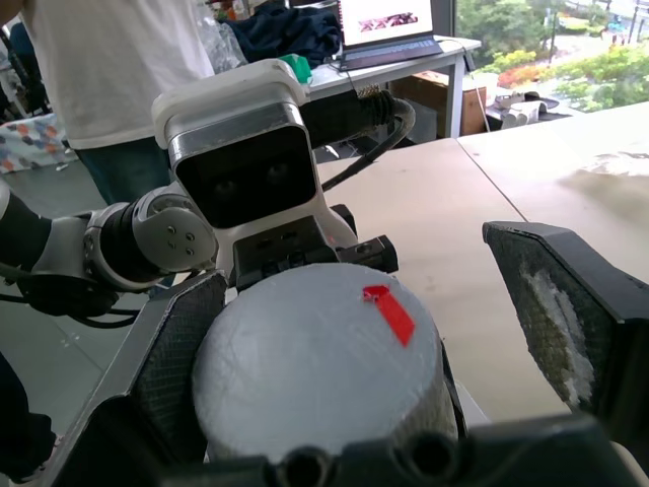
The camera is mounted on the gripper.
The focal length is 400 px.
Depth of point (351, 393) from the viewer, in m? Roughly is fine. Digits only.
0.07
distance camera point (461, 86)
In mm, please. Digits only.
1302
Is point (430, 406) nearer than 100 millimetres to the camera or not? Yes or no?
Yes
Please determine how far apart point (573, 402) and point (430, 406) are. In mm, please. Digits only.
24
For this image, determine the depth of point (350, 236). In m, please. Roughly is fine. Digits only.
0.18
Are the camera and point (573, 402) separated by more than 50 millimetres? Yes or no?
Yes
